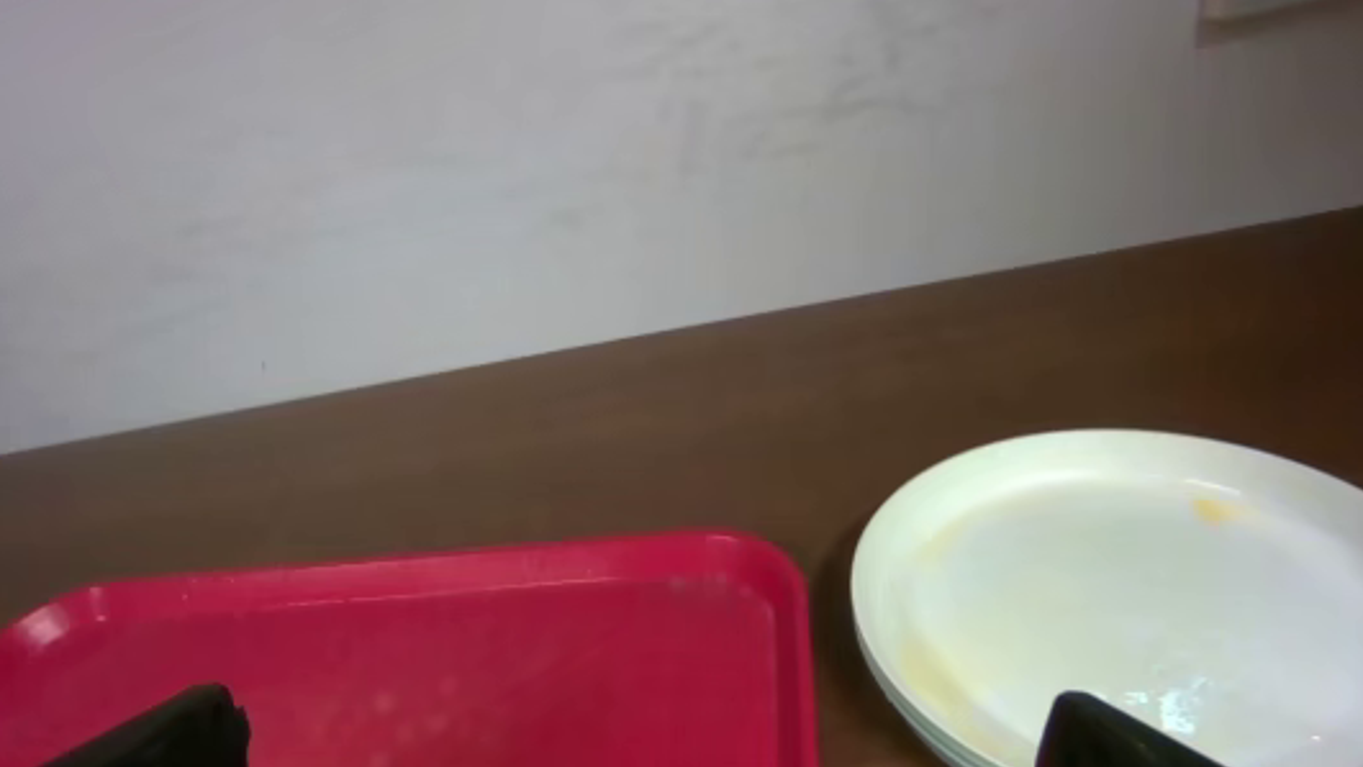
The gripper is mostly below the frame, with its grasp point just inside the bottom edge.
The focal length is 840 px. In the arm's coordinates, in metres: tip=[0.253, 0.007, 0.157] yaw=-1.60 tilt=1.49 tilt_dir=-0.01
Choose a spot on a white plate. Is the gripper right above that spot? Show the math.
White plate: at (1161, 570)
Spot straight below the gripper: below the image
Gap right in the image: about 0.166 m
Gap up in the image: about 0.182 m
Image right, in the arm's axes = (cos(yaw), sin(yaw)) = (cos(-1.60), sin(-1.60)) = (-0.029, -1.000)
Image up, in the arm's axes = (-sin(yaw), cos(yaw)) = (1.000, -0.029)
Move = gap right * image right + gap up * image up = 0.166 * (-0.029, -1.000) + 0.182 * (1.000, -0.029) = (0.177, -0.171) m
Goal = tip + move = (0.253, 0.007) + (0.177, -0.171) = (0.430, -0.164) m
Length of the move = sqrt(0.177^2 + (-0.171)^2) = 0.246 m
Lined up (within 0.02 m)? 0.246 >= 0.02, so no
